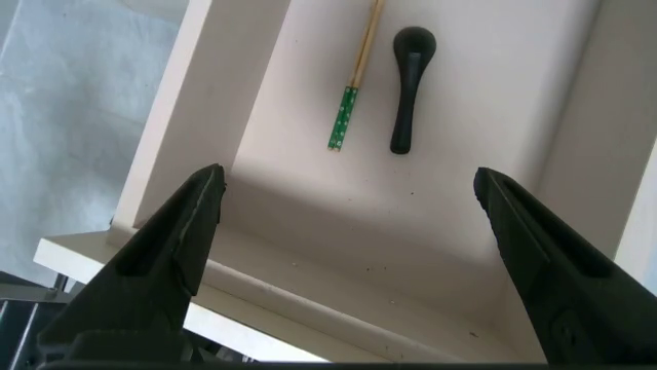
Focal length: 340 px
Operator: how far away is the surface at (352, 156) from the camera in this shot
Robot: About 391mm.
Operator: Find which of the surface at (86, 36) and the surface at (477, 160) lies farther from the camera.
Robot: The surface at (86, 36) is the more distant one.
Operator: hey which is further back, the surface at (40, 34) or the surface at (398, 58)
Robot: The surface at (40, 34) is more distant.
